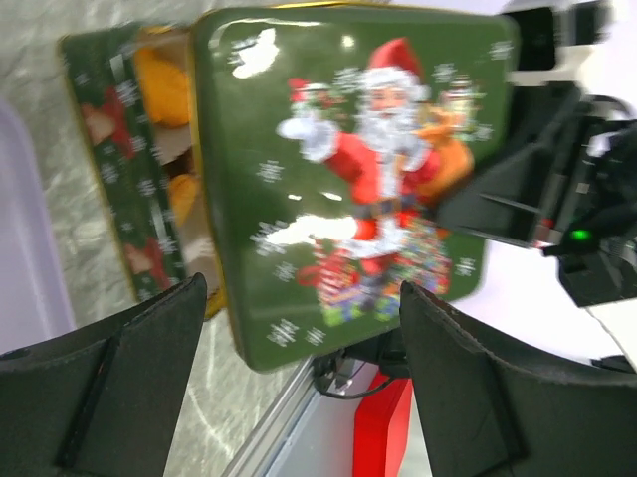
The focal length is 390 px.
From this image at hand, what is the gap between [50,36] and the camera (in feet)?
0.635

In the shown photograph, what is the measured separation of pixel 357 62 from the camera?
0.545 ft

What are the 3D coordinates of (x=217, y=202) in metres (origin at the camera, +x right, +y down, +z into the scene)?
(-0.041, -0.016, 0.162)

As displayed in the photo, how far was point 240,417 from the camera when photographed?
0.394 metres

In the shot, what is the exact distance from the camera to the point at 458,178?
8.55 inches

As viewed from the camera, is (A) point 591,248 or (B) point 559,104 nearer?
(B) point 559,104

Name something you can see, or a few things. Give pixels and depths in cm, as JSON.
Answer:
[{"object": "lid", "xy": [348, 169], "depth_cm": 18.1}]

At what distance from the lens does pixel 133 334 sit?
0.303ft

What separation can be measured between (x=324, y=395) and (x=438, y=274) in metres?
0.390

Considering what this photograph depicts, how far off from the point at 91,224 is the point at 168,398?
0.152m

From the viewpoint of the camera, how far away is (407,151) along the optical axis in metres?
0.194

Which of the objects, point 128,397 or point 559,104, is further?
point 559,104

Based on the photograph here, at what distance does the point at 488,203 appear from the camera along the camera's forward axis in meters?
0.226

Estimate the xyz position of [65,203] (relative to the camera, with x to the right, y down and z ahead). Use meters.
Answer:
(-0.137, -0.021, 0.210)

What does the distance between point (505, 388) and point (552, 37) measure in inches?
10.48

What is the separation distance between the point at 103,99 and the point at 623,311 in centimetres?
42.5

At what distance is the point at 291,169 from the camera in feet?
0.548
